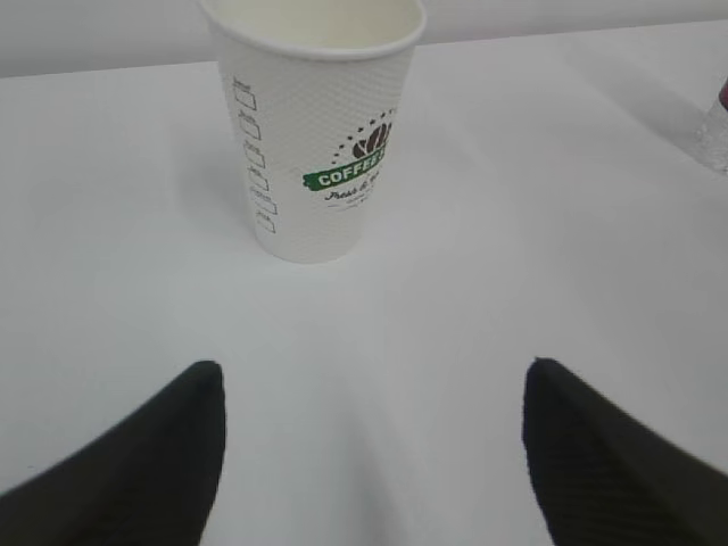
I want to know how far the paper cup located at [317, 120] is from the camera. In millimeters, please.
It's 208 mm away.
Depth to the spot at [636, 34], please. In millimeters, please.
Roughly 522 mm.
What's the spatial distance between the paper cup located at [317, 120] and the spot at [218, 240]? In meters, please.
Approximately 0.103 m.
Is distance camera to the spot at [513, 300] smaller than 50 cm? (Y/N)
Y
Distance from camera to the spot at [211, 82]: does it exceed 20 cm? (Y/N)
Y
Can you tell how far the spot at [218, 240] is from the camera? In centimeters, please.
28.3 cm, roughly.
